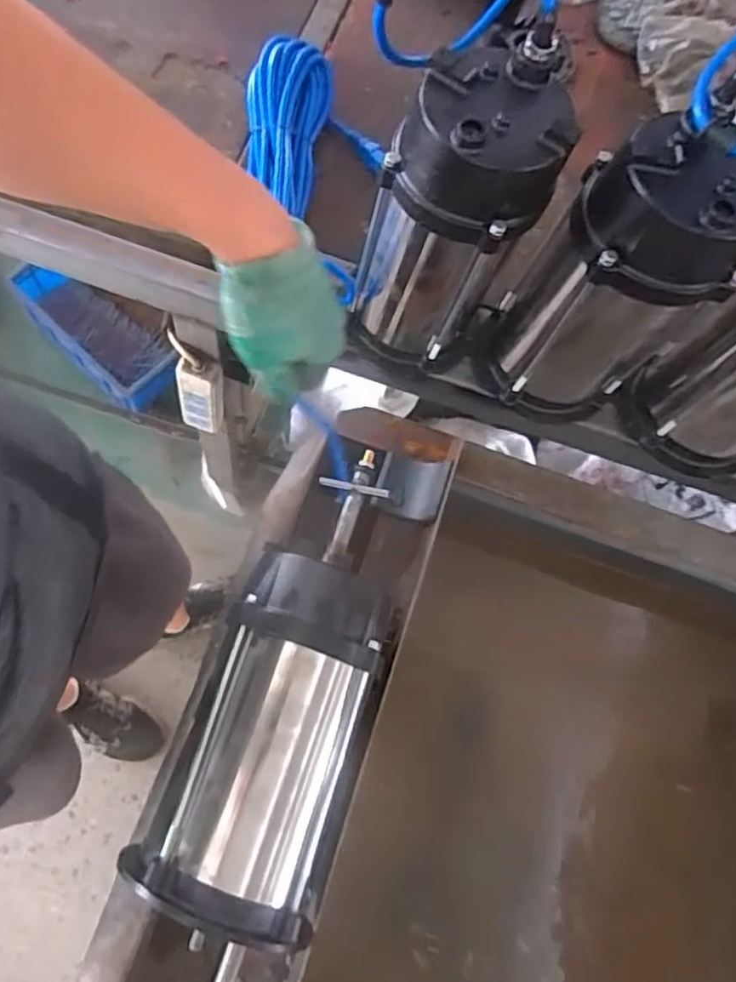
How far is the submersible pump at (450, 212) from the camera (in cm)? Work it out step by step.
Opposite edges: (542, 13), (384, 362)
True size ~ 32.9 cm
Apparent size = sqrt((542 - 384)**2 + (362 - 13)**2) = 383 px
Focal length ~ 650 px
Depth = focal length * true size / apparent size = 650 * 32.9 / 383 = 55.8 cm
